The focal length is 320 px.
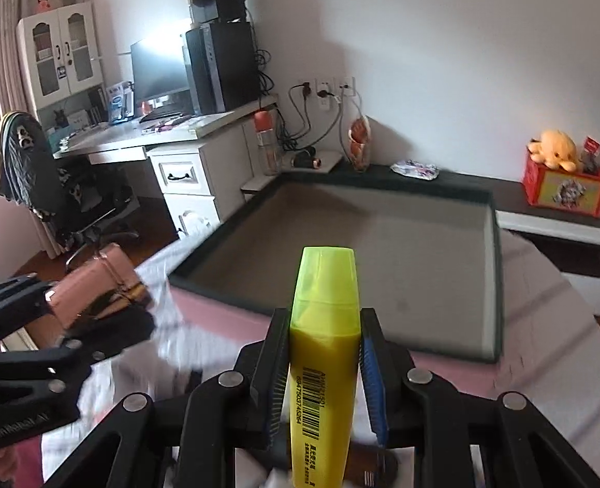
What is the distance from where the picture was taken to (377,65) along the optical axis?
109.8 centimetres

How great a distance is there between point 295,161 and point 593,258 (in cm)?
123.5

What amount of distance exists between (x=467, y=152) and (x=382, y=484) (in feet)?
4.17

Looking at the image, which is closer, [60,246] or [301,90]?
[301,90]

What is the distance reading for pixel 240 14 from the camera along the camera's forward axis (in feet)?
3.50

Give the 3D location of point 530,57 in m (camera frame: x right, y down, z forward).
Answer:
(0.834, -0.686, 0.790)

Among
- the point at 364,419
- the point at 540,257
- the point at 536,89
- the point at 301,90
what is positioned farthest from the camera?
the point at 301,90

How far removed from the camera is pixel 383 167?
51.23 inches

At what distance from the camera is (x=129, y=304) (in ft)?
0.47

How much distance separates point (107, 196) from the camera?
63.81 inches

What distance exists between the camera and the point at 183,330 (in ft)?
0.96

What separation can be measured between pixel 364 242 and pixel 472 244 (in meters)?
0.13

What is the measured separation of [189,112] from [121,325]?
134.4 cm

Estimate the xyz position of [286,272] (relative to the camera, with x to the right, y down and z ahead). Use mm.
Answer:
(-14, 30, 339)

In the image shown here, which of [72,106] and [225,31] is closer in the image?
[225,31]

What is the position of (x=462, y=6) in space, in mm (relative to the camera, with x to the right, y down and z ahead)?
(575, -868, 808)

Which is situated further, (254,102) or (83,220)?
(83,220)

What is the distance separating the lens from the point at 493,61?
2.871 feet

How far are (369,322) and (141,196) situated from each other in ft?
8.66

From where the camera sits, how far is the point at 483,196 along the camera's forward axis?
325mm

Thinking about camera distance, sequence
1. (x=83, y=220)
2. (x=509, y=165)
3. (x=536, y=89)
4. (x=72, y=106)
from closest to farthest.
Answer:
(x=536, y=89) < (x=509, y=165) < (x=83, y=220) < (x=72, y=106)

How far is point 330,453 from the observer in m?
0.10
